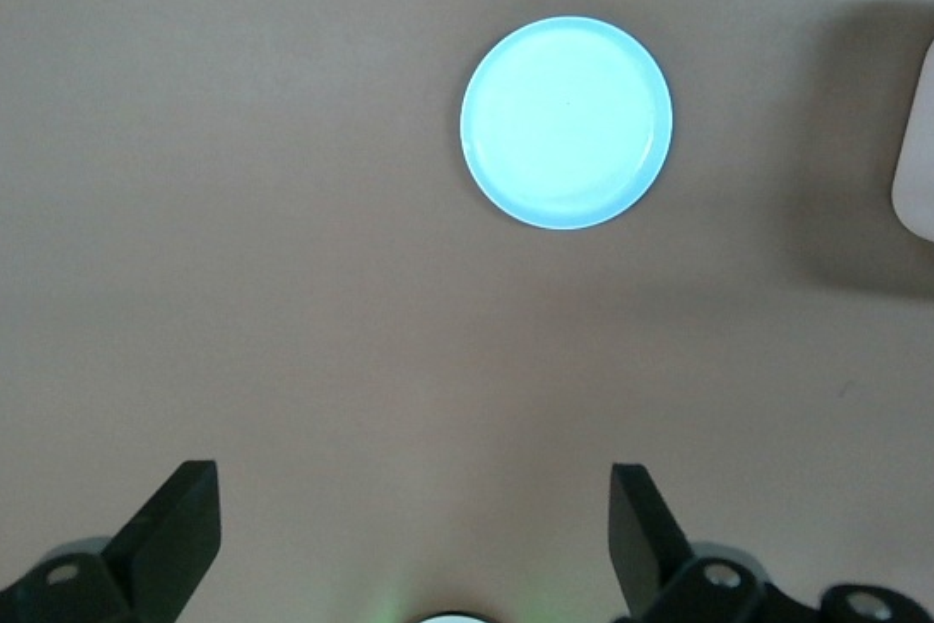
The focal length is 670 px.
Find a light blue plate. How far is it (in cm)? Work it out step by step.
Position in the image: (565, 110)
Endpoints: (566, 17), (566, 228)
Size in pixels = 228 - 17 = 211 px
Physical size ≈ 18.3 cm
Depth = focal length * physical size / size in pixels = 670 * 18.3 / 211 = 58.1 cm
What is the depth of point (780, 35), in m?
0.572
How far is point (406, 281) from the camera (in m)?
0.640
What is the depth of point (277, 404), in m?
0.677
